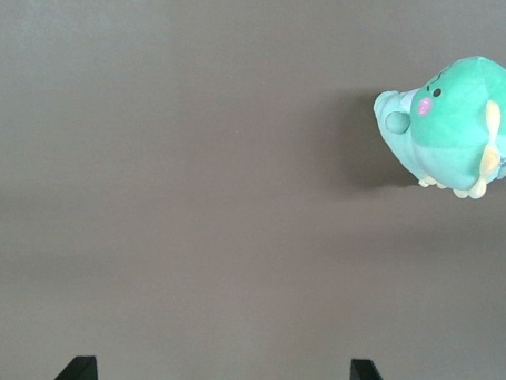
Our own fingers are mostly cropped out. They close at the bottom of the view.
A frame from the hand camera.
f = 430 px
For the tool tip to get to the green plush toy, move it 19.6 cm right, 10.6 cm up and 23.8 cm forward.
